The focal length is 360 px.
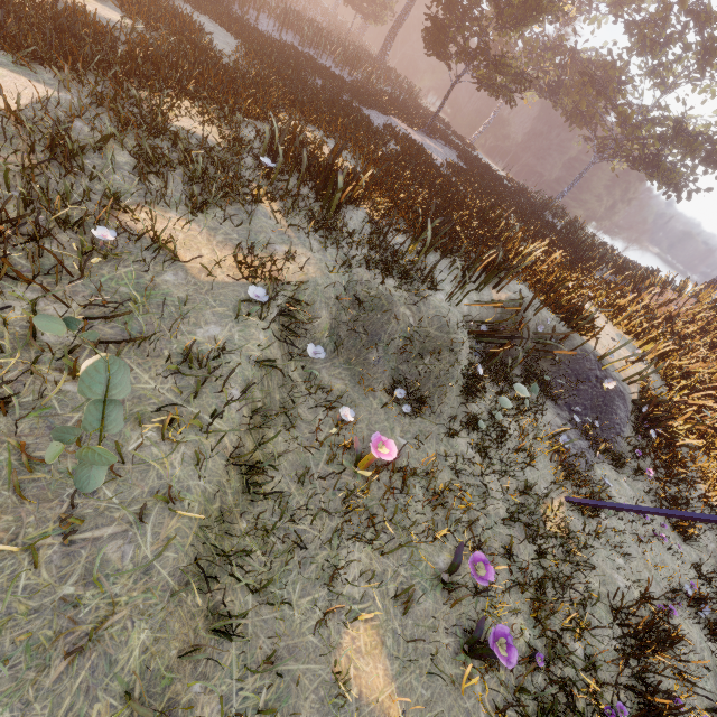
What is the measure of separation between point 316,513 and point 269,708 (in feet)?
5.24

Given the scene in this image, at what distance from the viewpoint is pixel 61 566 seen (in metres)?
2.17

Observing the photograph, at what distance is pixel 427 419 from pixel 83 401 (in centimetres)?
467

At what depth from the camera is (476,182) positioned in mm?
18078

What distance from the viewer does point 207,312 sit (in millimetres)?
4102

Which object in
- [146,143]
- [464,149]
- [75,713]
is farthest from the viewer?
[464,149]

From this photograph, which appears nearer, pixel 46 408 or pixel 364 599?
pixel 46 408

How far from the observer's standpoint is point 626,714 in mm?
4219

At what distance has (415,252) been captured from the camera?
8.51 meters

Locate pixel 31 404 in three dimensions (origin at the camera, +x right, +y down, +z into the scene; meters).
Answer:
(-2.43, 0.35, 2.67)

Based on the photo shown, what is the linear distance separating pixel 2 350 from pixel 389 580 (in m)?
4.34

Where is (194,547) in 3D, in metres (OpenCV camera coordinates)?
(-1.25, 1.44, 2.73)

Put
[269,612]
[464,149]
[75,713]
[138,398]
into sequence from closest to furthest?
[75,713]
[138,398]
[269,612]
[464,149]

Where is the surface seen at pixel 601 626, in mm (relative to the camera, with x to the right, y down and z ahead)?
(3319, 3672, 4906)

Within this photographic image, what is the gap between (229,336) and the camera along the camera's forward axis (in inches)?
157

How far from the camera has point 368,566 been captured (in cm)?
419

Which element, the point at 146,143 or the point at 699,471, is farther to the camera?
the point at 699,471

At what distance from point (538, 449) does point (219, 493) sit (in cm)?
645

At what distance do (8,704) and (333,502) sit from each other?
3.07 metres

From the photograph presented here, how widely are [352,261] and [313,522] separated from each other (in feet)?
14.5

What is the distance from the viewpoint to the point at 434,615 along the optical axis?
4.20 meters

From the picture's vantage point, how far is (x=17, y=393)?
98.4 inches

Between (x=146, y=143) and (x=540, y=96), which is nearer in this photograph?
(x=146, y=143)
